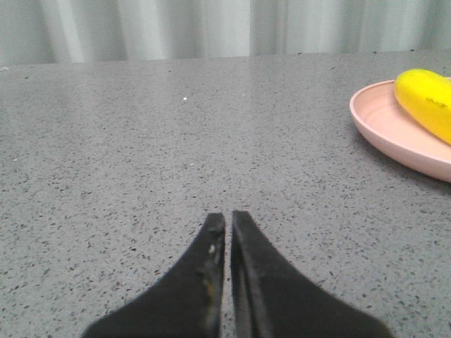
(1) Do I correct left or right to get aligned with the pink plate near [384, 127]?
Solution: right
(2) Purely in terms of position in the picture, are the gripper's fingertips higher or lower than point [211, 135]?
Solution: lower
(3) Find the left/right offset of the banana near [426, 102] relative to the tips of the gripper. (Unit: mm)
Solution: right 170
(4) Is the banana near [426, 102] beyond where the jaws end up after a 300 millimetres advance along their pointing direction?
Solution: no
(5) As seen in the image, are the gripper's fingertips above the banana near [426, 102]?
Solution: no
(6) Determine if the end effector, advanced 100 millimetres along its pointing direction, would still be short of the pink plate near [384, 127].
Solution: yes
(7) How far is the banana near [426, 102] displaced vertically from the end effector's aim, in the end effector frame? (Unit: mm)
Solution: up 10
